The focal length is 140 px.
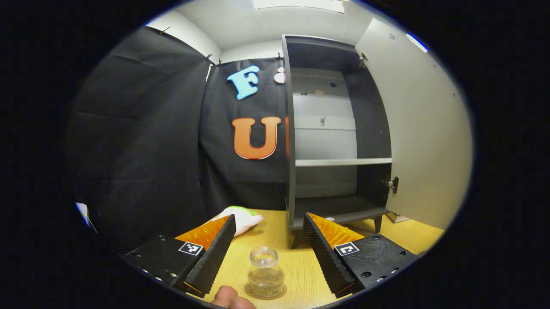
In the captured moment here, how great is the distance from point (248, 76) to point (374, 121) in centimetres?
91.6

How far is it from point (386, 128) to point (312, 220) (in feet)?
1.462

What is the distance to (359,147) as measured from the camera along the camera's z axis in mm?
539

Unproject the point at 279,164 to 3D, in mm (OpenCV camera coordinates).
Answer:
(31, 50, 750)

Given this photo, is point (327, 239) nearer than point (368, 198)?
Yes

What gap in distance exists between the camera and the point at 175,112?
25.33 inches

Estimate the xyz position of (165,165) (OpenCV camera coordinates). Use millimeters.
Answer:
(-600, 53, 585)

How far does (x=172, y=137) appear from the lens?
2.095 ft

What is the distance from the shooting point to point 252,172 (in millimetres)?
767

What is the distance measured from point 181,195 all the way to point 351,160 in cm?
86.0

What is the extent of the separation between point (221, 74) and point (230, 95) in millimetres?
312

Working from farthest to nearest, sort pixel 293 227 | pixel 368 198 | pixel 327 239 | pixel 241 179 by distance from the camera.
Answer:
pixel 241 179 → pixel 368 198 → pixel 293 227 → pixel 327 239

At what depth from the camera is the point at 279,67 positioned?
0.839 m

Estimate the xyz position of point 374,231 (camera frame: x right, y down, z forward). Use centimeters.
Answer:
(35.5, 30.1, 31.2)

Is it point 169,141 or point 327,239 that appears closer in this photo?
point 327,239

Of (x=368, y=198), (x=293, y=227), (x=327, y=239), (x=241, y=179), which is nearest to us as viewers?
(x=327, y=239)

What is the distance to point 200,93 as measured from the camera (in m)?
0.802

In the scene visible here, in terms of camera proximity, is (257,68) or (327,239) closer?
(327,239)

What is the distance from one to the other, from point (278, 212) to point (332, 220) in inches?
15.69

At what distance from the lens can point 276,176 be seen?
75.0 centimetres

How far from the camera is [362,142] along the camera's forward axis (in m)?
0.512

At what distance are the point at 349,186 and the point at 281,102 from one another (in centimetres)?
65.8

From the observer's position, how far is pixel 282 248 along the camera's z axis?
1.100 ft
